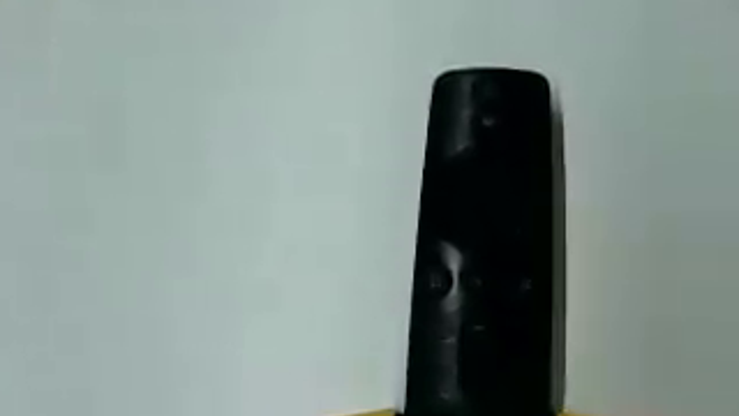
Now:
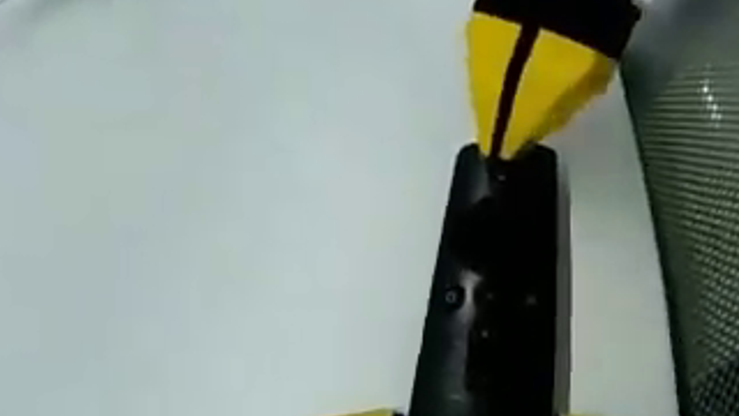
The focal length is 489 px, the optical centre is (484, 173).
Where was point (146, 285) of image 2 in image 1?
[353, 281]
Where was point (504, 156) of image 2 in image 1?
moved
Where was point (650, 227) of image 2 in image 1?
out of view
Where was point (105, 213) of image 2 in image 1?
[234, 187]
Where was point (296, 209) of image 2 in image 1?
hidden
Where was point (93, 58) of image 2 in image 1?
out of view
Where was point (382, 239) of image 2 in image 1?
[647, 174]
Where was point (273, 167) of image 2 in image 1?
hidden
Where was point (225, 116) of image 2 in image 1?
[365, 23]
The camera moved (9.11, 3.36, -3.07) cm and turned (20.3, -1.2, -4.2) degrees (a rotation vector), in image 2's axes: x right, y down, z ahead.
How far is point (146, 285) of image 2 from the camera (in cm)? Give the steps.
Same point in image 1: (353, 281)
Lens distortion: too large to triangulate
Estimated depth ≈ 15.4 cm
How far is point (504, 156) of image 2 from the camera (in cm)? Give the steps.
Same point in image 1: it moved, so can't triangulate
Estimated depth ≈ 16.4 cm
